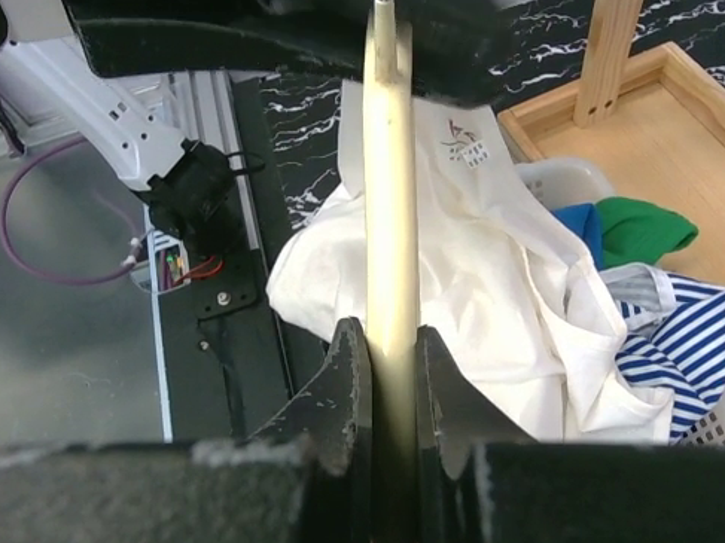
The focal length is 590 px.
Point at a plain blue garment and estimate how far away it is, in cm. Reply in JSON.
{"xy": [581, 216], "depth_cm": 50.8}
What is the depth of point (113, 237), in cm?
69.8
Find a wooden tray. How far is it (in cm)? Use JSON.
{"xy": [679, 148], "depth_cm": 66.3}
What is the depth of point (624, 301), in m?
0.463
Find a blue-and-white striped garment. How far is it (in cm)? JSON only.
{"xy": [676, 348], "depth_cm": 42.2}
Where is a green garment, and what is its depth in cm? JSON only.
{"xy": [643, 231], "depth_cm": 48.8}
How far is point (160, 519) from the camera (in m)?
0.031
